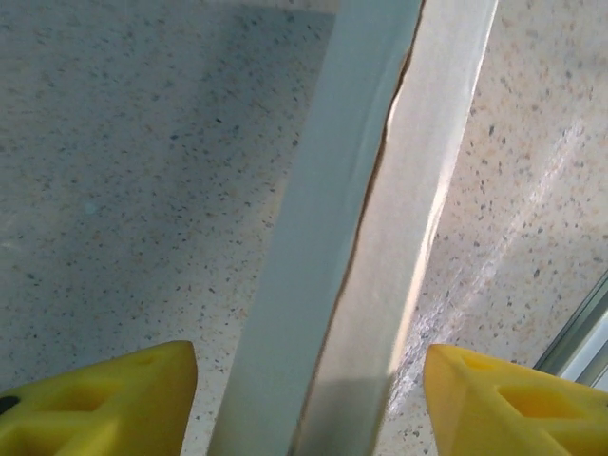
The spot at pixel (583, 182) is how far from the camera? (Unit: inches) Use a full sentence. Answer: Looking through the camera, the spot at pixel (583, 182) is about 8.0 inches away.
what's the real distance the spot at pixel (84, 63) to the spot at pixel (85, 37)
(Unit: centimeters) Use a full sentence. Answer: The segment joining the spot at pixel (84, 63) and the spot at pixel (85, 37) has a length of 1.5 centimeters.
